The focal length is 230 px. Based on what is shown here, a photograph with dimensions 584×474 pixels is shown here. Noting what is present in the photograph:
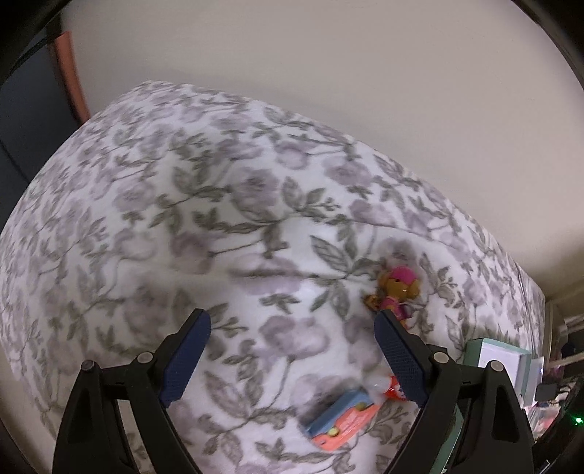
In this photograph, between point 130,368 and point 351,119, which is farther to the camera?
point 351,119

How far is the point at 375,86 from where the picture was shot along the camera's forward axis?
0.848 ft

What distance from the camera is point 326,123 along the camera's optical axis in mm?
352

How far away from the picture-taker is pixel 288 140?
0.315 m

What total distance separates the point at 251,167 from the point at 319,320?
211 mm

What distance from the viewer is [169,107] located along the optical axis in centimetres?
32.8

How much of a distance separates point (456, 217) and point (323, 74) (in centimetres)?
33.0

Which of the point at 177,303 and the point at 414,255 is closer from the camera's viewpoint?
the point at 177,303

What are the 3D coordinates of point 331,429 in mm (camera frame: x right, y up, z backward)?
(37, -167, -158)

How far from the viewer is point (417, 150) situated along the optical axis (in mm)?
307

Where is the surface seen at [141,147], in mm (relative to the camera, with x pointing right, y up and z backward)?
(-243, 167, -277)

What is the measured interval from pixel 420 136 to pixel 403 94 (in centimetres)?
7.6

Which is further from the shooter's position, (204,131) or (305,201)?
(204,131)

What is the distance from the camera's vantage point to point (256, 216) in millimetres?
255

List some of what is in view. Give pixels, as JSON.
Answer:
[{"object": "teal box", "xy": [500, 359]}]

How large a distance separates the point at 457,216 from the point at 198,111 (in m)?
0.501

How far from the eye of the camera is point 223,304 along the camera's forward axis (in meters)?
0.209

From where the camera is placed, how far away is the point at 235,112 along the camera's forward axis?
1.095 ft
